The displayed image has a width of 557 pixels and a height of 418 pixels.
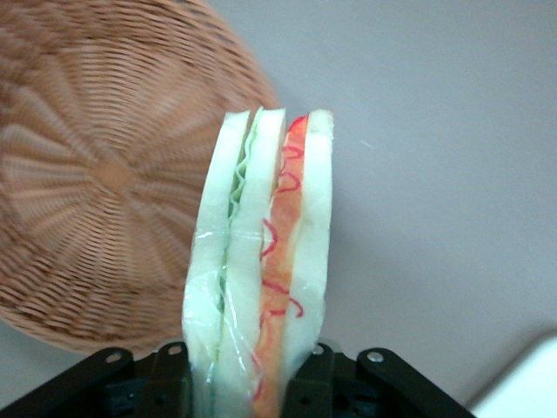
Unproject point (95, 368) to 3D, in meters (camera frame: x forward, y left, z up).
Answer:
(0.095, 0.053, -0.044)

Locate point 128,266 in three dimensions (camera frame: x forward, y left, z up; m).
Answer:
(0.304, 0.138, -0.048)

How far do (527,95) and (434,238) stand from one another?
0.447 feet

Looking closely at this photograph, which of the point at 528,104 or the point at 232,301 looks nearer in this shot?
the point at 232,301

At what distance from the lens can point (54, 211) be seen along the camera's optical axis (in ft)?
0.973

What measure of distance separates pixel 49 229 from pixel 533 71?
1.411 ft

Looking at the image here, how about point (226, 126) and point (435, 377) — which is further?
point (435, 377)

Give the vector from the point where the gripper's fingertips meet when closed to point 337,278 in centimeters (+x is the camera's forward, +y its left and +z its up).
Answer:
(14.8, -6.4, -0.7)

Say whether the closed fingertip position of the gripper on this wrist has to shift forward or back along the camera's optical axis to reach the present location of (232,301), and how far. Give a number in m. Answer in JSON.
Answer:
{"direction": "back", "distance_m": 0.059}

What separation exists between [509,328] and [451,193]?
0.144 meters

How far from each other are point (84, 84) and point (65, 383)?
0.843 feet

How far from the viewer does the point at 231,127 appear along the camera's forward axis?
0.138 meters

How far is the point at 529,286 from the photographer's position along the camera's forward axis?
0.305 m

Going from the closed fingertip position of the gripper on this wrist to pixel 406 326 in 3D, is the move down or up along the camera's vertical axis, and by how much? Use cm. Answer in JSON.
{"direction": "down", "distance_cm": 5.4}

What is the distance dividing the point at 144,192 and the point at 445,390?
13.48 inches

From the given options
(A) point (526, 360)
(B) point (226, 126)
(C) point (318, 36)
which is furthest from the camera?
(A) point (526, 360)

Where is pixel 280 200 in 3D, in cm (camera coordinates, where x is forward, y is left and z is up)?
(11.8, 0.0, 0.4)

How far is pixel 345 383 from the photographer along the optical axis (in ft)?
0.320

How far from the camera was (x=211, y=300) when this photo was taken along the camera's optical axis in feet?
0.345

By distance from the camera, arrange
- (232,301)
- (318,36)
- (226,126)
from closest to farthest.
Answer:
1. (232,301)
2. (226,126)
3. (318,36)

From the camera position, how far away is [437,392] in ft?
0.280

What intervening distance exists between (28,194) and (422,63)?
0.353 m

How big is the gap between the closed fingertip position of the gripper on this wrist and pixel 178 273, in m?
0.159

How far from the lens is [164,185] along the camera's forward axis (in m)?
0.285

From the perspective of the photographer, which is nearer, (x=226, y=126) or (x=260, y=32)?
(x=226, y=126)

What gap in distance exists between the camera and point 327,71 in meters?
0.274

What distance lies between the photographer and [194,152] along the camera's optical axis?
27.8cm
